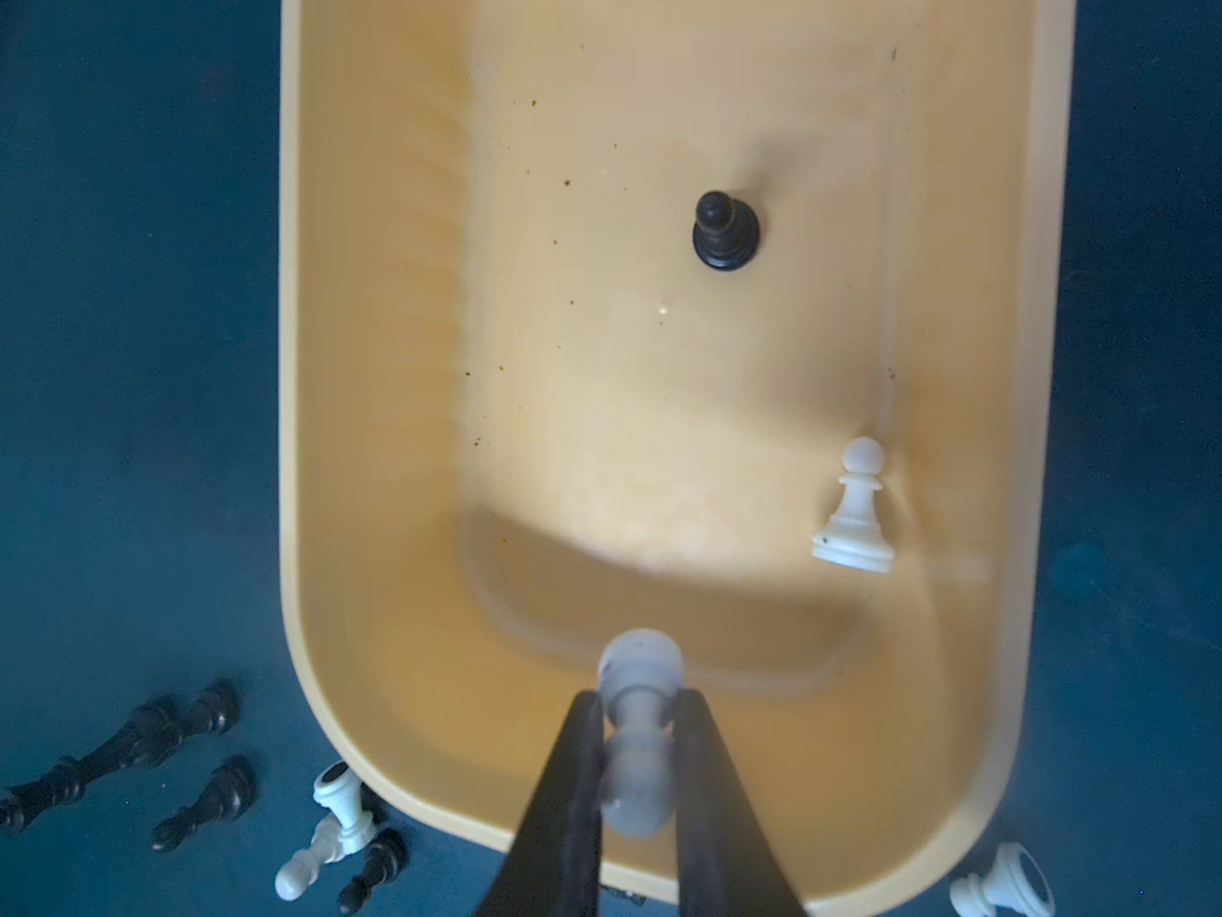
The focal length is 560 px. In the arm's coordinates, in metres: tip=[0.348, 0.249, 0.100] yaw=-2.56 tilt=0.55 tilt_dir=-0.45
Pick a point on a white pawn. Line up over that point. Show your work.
White pawn: pixel (855, 509)
Spot straight below the gripper: (700, 587)
Offset right in the picture ≈ 0.044 m
Offset up in the picture ≈ 0.027 m
Picture right, in the arm's axes = (cos(yaw), sin(yaw)) = (cos(-2.56), sin(-2.56)) = (-0.836, -0.549)
Picture up, in the arm's axes = (-sin(yaw), cos(yaw)) = (0.549, -0.836)
Move = offset right * picture right + offset up * picture up = 0.044 * (-0.836, -0.549) + 0.027 * (0.549, -0.836) = (-0.022, -0.047) m
New position = tip + move = (0.348, 0.249) + (-0.022, -0.047) = (0.326, 0.202) m
Distance to move = sqrt((-0.022)^2 + (-0.047)^2) = 0.052 m
Lined up to begin with (within 0.02 m)? 0.052 >= 0.02, so no
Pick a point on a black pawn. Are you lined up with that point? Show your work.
Black pawn: pixel (726, 230)
Spot straight below the gripper: (700, 587)
Offset right in the picture ≈ 0.009 m
Offset up in the picture ≈ 0.098 m
Picture right, in the arm's axes = (cos(yaw), sin(yaw)) = (cos(-2.56), sin(-2.56)) = (-0.836, -0.549)
Picture up, in the arm's axes = (-sin(yaw), cos(yaw)) = (0.549, -0.836)
Move = offset right * picture right + offset up * picture up = 0.009 * (-0.836, -0.549) + 0.098 * (0.549, -0.836) = (0.046, -0.087) m
New position = tip + move = (0.348, 0.249) + (0.046, -0.087) = (0.394, 0.162) m
Distance to move = sqrt(0.046^2 + (-0.087)^2) = 0.098 m
Lined up (within 0.02 m)? 0.098 >= 0.02, so no
